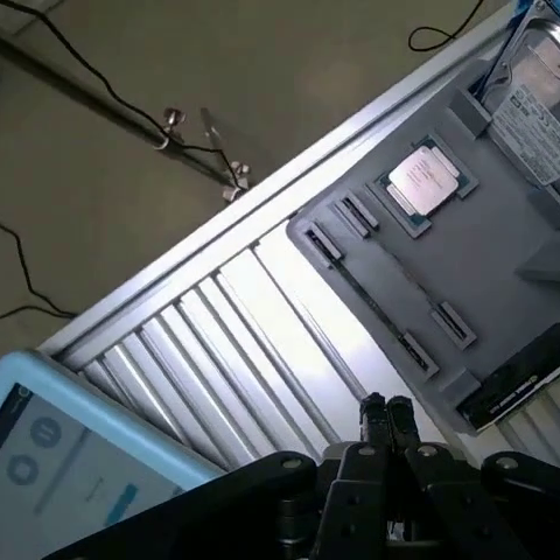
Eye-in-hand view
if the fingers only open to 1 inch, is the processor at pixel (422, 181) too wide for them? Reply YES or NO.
YES
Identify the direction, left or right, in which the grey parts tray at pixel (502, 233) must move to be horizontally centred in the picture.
Left
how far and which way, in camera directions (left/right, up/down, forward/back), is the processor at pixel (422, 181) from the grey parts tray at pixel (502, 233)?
Left 2.4 inches, up 1.5 inches and back 0.4 inches
